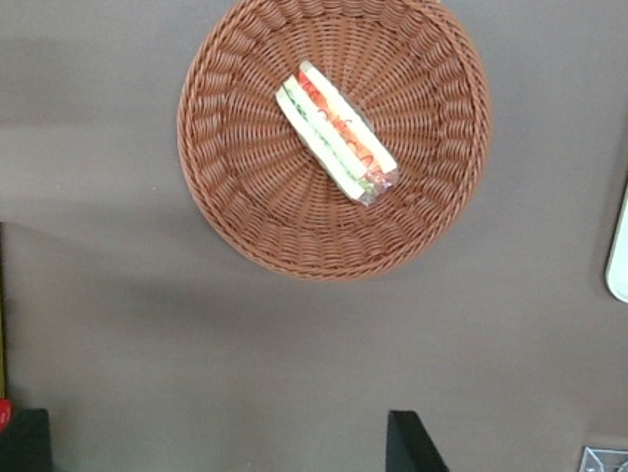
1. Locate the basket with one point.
column 234, row 153
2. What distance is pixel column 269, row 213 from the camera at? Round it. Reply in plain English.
Estimated at 0.61m.
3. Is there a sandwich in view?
yes
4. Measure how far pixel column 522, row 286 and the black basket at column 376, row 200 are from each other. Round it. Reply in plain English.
I don't see any black basket in this image.
